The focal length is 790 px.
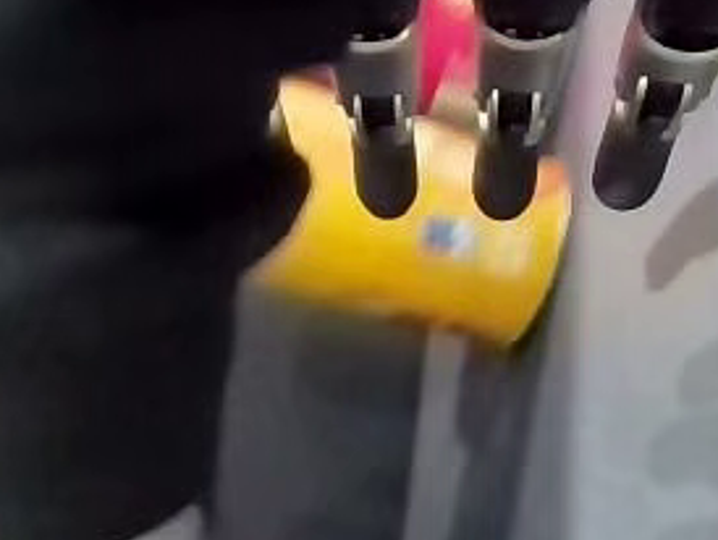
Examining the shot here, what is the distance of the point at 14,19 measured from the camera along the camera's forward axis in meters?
0.045

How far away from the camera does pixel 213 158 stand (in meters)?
0.057

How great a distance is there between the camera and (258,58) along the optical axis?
55 mm

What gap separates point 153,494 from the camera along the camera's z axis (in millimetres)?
67

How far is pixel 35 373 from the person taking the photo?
56 millimetres

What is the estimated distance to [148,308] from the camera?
0.189 ft

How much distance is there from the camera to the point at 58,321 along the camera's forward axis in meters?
0.054

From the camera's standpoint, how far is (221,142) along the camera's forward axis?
0.057 metres

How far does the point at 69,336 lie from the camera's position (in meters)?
0.055
